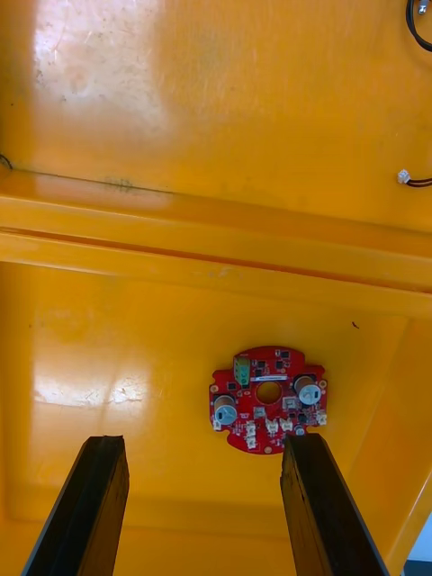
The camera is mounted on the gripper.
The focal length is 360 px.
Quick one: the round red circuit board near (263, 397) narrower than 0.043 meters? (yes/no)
no
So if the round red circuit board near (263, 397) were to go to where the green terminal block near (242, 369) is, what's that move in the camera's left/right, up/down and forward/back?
0.018 meters to the left / 0.026 meters up / 0.015 meters back
